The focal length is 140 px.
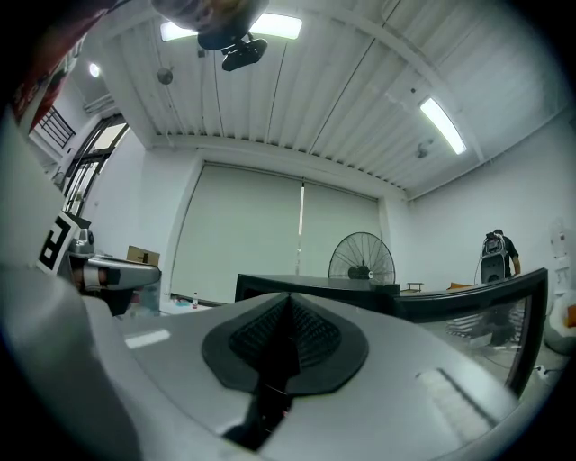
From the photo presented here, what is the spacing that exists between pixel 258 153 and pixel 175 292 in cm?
233.3

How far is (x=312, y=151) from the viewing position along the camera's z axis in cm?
205.1

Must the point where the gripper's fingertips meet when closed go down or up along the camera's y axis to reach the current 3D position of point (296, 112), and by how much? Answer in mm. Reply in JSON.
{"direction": "up", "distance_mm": 1493}

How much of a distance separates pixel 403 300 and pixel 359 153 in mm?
2405

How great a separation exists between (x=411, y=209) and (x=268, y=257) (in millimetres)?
3279

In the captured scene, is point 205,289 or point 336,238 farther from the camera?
point 336,238

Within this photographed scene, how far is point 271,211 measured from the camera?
2.02m

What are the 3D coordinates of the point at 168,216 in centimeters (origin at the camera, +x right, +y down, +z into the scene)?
(-162.7, -14.1, 145.2)

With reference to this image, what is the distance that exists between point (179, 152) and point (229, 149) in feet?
2.89

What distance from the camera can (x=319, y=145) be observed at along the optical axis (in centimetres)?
190.3

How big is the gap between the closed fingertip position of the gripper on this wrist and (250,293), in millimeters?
278

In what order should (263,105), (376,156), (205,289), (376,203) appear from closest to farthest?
(263,105) < (205,289) < (376,156) < (376,203)

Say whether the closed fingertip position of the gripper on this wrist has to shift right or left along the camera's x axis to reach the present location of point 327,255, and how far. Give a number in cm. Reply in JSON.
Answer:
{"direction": "right", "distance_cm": 56.9}

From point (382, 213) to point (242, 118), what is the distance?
2.94 metres

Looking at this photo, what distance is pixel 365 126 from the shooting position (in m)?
1.44

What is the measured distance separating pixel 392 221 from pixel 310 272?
6.345 ft

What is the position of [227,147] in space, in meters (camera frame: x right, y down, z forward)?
(-0.977, -1.225, 1.801)

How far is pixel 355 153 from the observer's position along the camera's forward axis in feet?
6.36

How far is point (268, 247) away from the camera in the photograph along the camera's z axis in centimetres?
188.3

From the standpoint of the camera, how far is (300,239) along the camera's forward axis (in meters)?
2.01

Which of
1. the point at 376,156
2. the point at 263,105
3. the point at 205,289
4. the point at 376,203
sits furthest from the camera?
the point at 376,203

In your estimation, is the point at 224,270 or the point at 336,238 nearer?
the point at 224,270

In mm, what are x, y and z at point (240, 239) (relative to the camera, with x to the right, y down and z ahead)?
(-697, 165, 1819)

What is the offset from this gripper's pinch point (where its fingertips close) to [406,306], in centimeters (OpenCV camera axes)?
(15.8, 5.1, 2.5)

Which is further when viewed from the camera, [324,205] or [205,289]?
[324,205]

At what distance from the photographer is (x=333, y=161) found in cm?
219.6

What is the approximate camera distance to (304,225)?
81.91 inches
